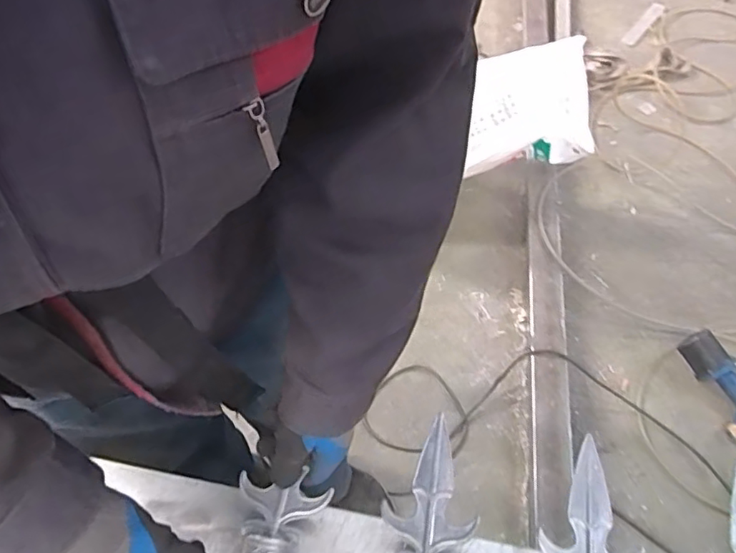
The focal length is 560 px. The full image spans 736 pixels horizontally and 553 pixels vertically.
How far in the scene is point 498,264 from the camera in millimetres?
1432

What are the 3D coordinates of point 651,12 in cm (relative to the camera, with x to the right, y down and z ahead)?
(96.8, -89.8, 189.1)

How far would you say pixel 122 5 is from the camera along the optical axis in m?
0.162

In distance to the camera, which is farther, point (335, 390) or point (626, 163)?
point (626, 163)

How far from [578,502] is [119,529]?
0.368 metres

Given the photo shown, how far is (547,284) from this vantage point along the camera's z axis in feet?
4.258

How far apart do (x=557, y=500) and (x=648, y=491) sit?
0.673ft

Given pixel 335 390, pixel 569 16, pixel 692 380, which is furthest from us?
pixel 569 16

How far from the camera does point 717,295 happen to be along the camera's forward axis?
1284mm

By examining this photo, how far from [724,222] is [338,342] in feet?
4.380

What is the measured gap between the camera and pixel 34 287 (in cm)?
20.2

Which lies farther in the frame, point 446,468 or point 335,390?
point 446,468

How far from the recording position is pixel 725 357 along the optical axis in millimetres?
1133

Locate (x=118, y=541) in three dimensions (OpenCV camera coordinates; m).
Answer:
(-0.164, 0.174, 0.372)

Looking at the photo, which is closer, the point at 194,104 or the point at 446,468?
the point at 194,104

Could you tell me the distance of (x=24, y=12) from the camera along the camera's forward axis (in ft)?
0.499

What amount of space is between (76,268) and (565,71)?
1.286 meters

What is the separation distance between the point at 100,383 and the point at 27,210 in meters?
0.237

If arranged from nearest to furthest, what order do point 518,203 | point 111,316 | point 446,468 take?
point 111,316 → point 446,468 → point 518,203

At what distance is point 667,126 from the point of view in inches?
62.08

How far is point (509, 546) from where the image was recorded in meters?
0.491

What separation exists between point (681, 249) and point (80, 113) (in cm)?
144.7

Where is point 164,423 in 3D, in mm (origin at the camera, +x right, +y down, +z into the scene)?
(-245, 177, 679)
